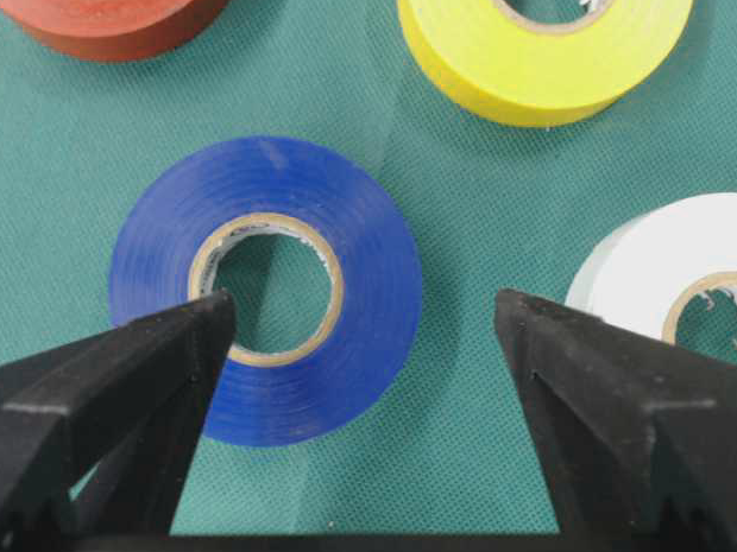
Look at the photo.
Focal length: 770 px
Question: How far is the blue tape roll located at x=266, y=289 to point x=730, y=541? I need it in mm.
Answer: 143

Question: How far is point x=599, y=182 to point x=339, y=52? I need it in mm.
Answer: 79

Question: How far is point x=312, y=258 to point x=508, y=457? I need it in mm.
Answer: 74

